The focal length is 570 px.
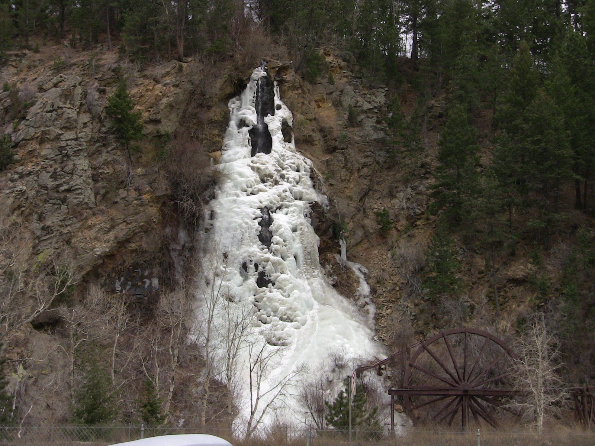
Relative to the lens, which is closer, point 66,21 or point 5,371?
point 5,371

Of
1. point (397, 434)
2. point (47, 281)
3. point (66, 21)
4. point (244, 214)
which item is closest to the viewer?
point (397, 434)

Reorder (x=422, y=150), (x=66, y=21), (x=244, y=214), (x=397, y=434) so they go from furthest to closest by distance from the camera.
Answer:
(x=66, y=21) > (x=422, y=150) > (x=244, y=214) > (x=397, y=434)

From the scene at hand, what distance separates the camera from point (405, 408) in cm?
2158

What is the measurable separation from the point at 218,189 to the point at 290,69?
11730mm

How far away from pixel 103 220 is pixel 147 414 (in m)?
13.2

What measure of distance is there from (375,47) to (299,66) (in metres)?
6.35

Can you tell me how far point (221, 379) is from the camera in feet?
76.4

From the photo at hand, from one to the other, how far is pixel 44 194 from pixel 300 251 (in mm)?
12759

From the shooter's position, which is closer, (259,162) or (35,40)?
(259,162)

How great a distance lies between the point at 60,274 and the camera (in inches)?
944

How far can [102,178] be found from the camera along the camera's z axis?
2923 centimetres

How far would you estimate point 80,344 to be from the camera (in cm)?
2272

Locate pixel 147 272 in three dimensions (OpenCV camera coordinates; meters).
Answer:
(-7.22, 2.39, 27.48)

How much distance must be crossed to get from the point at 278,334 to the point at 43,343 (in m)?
9.54

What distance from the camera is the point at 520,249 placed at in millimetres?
30875

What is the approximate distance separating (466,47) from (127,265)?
87.2ft

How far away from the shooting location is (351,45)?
42.4 m

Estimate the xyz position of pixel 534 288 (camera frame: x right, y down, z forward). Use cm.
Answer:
(1162, 320, 2802)

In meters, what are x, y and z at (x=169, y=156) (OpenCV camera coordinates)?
(-6.85, -3.56, 30.48)

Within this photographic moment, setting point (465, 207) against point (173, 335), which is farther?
point (465, 207)

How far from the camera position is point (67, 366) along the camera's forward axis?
22.0 meters

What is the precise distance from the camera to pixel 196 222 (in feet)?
97.2
